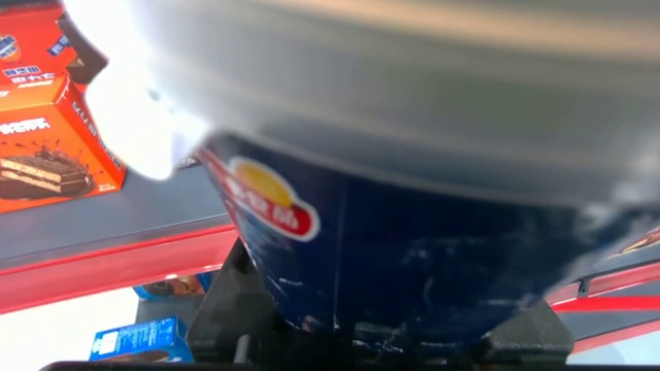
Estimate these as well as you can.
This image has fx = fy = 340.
From the lens, the spot at (116, 208) is about 0.287 m away.
From the viewpoint of this photo, the spot at (219, 314) is 0.070 m away.
Between the spot at (143, 330) and the spot at (42, 150), the one that lies farther from the camera is the spot at (143, 330).
The vector from the spot at (116, 208) to the spot at (591, 280) has a length of 0.753 m.
